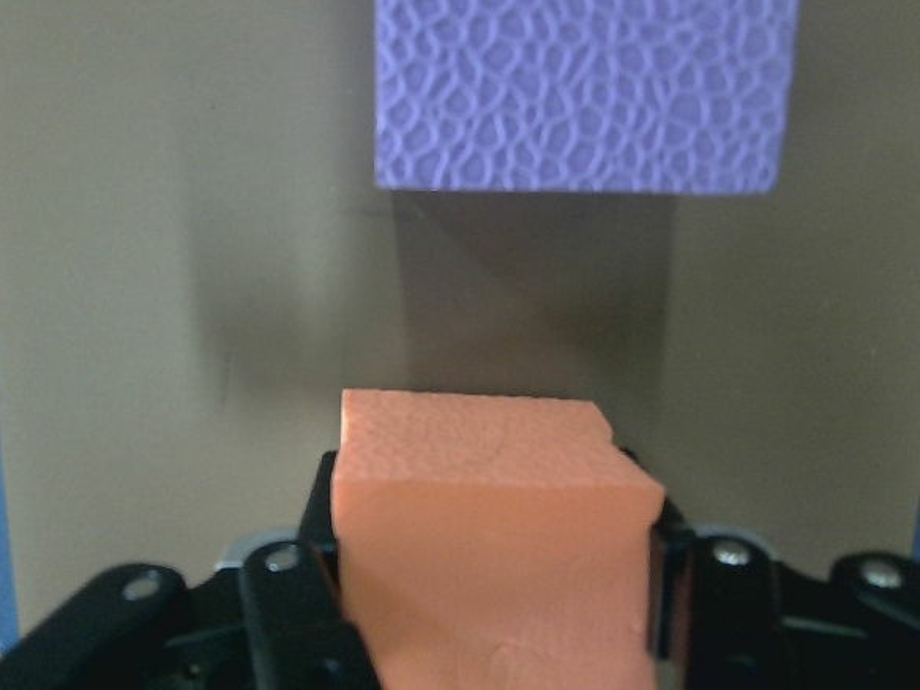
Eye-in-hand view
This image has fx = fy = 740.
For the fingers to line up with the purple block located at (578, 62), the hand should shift 1 cm right.
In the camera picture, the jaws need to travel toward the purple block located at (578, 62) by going up.
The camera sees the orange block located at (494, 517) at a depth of 12 cm.
